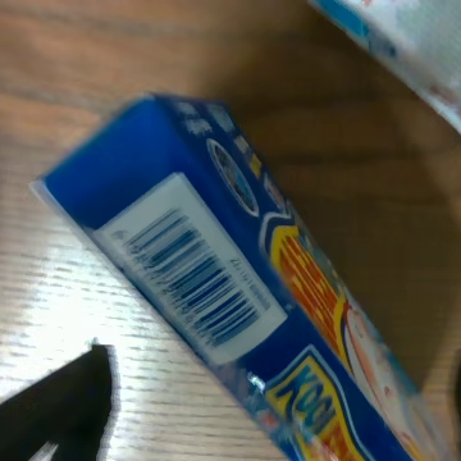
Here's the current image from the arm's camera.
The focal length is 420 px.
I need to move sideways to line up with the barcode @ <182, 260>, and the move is 2 centimetres left.
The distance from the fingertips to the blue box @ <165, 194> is 5 centimetres.
